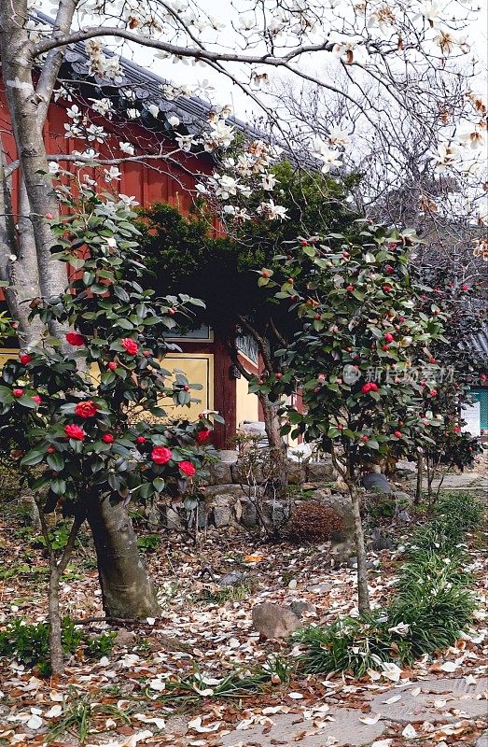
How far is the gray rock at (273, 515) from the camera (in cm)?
719.9
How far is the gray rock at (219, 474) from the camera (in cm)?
779.3
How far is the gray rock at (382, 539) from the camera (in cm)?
627.3
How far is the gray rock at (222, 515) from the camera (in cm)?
741.4
